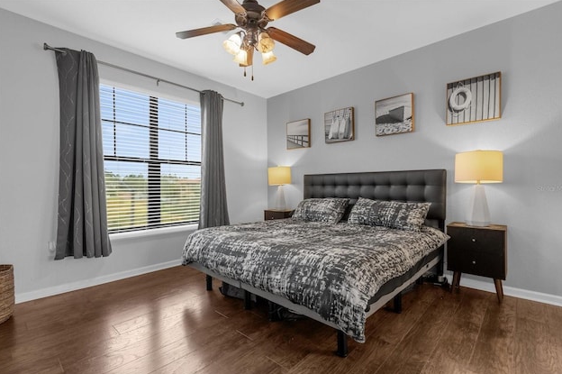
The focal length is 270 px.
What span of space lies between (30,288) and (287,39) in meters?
3.39

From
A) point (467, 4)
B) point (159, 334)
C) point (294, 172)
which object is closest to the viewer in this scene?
point (159, 334)

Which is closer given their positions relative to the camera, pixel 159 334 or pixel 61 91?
pixel 159 334

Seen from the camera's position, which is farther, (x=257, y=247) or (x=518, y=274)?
(x=518, y=274)

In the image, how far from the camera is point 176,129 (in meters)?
3.89

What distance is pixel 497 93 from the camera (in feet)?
8.73

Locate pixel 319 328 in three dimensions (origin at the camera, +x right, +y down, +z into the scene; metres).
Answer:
(0.29, 1.06, 2.01)

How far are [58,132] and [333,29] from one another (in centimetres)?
304

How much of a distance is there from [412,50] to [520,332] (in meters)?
2.99

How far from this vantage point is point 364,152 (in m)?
3.71

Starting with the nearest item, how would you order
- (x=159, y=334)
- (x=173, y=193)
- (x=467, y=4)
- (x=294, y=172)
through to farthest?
(x=159, y=334), (x=467, y=4), (x=173, y=193), (x=294, y=172)

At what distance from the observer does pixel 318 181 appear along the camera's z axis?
4.14 m

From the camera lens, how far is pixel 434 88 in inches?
122

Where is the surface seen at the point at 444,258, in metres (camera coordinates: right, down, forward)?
(1.80, 0.78, 2.96)

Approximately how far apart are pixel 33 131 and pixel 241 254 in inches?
95.8

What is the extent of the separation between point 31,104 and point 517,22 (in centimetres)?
477

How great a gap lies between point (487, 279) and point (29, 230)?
15.1ft

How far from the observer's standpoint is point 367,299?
5.04 ft

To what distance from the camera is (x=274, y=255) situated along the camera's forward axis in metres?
1.96

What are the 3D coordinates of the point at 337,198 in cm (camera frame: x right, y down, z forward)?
(76, 16, 366)

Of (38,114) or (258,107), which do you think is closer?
(38,114)

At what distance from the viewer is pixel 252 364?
5.36 ft

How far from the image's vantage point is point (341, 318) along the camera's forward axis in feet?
4.96
